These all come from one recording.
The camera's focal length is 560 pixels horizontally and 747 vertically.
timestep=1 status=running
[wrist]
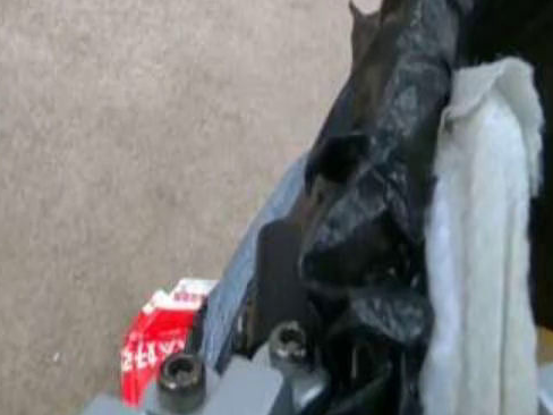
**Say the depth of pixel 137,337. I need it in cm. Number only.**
51.2

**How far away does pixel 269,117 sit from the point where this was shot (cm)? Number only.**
78.9

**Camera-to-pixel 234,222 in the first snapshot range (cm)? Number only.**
66.7

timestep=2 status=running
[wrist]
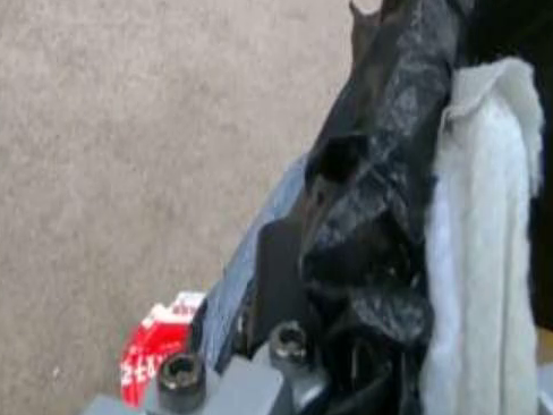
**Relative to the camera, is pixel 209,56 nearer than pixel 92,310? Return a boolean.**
false

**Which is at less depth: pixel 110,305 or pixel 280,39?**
pixel 110,305

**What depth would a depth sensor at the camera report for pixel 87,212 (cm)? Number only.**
62.2

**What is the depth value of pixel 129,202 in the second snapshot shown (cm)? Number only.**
64.8

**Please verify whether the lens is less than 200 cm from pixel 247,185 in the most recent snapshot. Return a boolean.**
true

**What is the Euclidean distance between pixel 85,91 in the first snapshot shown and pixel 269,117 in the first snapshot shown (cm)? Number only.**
24.4

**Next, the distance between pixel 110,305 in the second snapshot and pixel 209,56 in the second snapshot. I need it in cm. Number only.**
36.8

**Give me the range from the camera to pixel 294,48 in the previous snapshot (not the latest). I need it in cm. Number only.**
89.7

